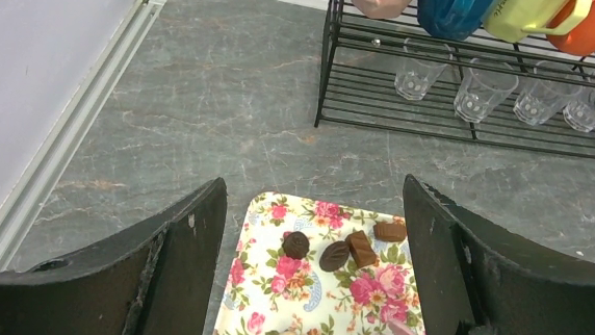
Estimate the distance between the camera and the tray located at (277, 293). I need it in centimetres.
40.0 cm
On which side, left or right, of the fingers is the tray located at (277, 293)?
left
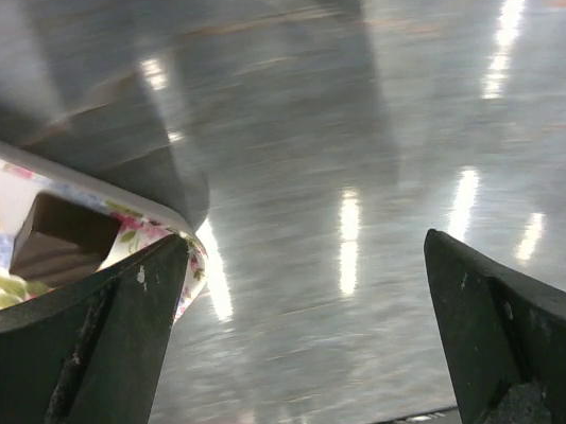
Estimate the distance between the camera and the flowered tray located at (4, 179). I need it in centimetres.
12.5 cm
On which side, left or right, of the fingers is the flowered tray?
left
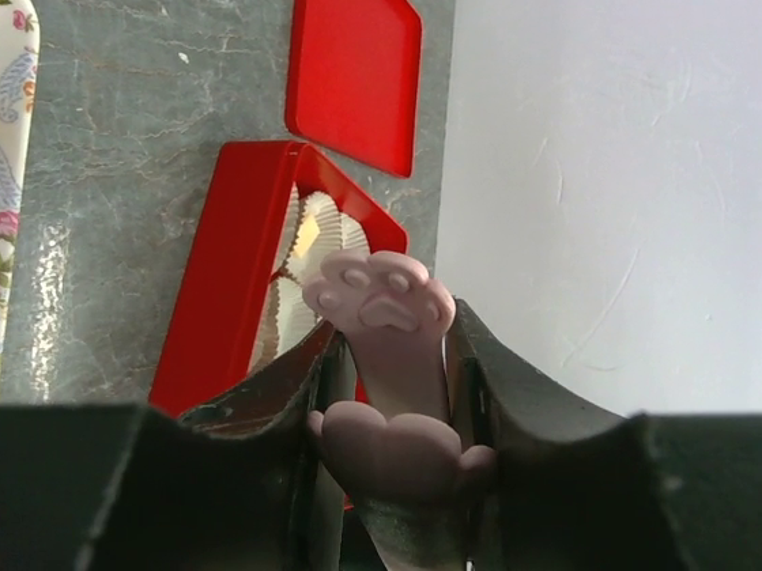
Estimate the distance between the camera and the flowered tray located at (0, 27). I need it in centimetres.
22.6 cm
On which side, left or right, of the fingers is the flowered tray?
left
